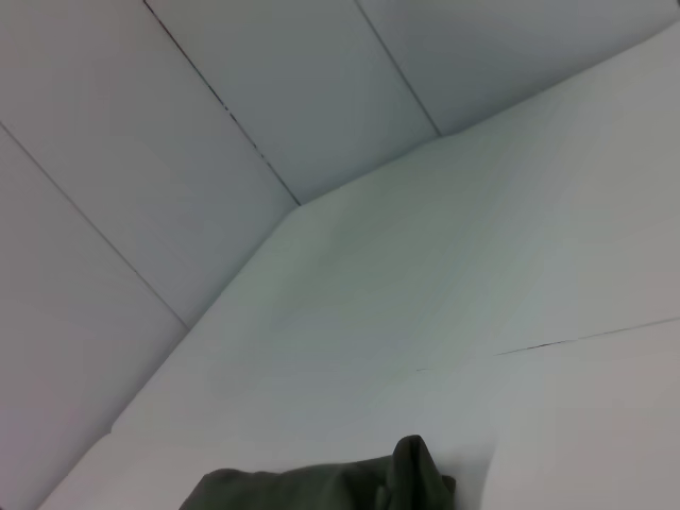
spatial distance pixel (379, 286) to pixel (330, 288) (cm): 11.4
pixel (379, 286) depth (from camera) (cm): 76.1
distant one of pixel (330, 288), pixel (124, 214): pixel (124, 214)
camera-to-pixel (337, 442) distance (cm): 54.7
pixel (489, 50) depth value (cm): 99.7
